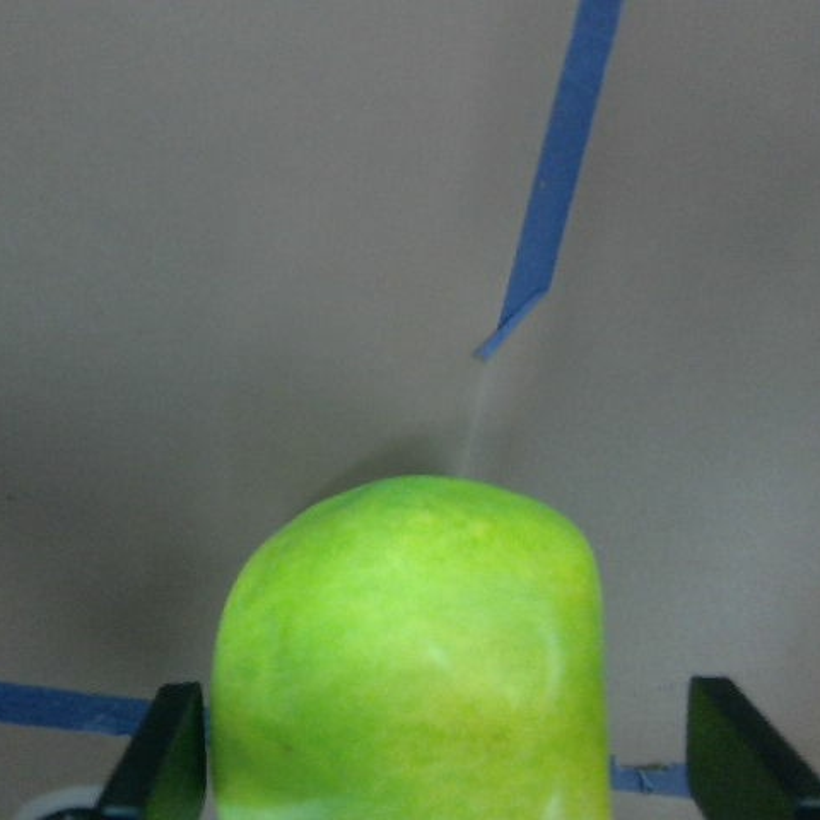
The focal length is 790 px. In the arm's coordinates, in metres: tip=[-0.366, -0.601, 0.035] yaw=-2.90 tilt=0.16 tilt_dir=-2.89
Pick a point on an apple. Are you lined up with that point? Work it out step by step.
Apple: at (405, 673)
Where the gripper would land: (440, 697)
Gap right in the image ≈ -0.010 m
Gap up in the image ≈ 0.013 m
Image right, in the arm's axes = (cos(yaw), sin(yaw)) = (cos(-2.90), sin(-2.90)) = (-0.971, -0.239)
Image up, in the arm's axes = (-sin(yaw), cos(yaw)) = (0.239, -0.971)
Move = gap right × image right + gap up × image up = -0.010 × (-0.971, -0.239) + 0.013 × (0.239, -0.971) = (0.013, -0.010) m
Target = tip + move = (-0.366, -0.601) + (0.013, -0.010) = (-0.353, -0.611) m
Length of the move = √(0.013² + (-0.010)²) = 0.016 m
Lined up (within 0.02 m)? 0.016 < 0.02, so yes
